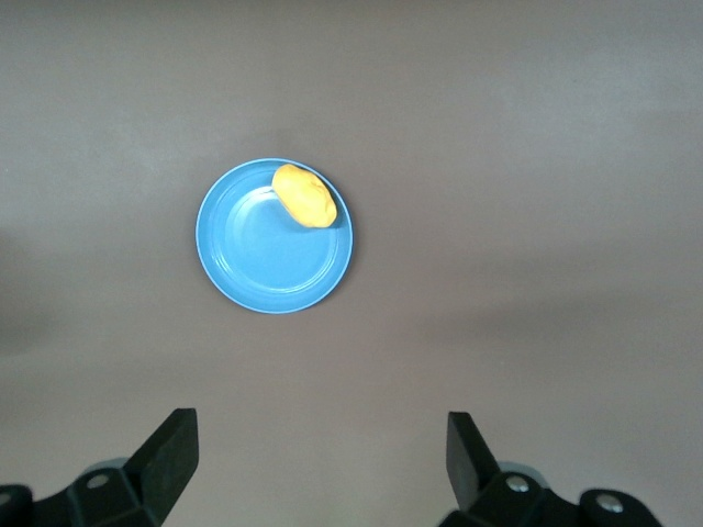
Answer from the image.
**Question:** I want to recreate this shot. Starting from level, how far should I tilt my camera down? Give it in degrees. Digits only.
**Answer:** 81

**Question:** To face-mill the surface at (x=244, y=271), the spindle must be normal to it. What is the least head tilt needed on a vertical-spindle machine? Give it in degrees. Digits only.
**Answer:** 2

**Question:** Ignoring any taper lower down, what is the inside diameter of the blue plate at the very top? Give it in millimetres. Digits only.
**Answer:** 184

